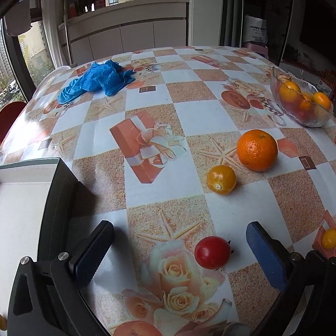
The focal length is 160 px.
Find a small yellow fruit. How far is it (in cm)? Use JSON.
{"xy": [221, 180], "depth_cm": 11.4}
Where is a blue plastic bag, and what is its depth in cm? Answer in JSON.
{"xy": [95, 78], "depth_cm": 19.8}
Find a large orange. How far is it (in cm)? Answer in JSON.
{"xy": [257, 150], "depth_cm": 11.9}
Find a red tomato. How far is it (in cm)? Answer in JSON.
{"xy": [212, 252], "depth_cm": 8.7}
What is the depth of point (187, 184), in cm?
13.1
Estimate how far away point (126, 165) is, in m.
0.141
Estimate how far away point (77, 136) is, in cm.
16.6
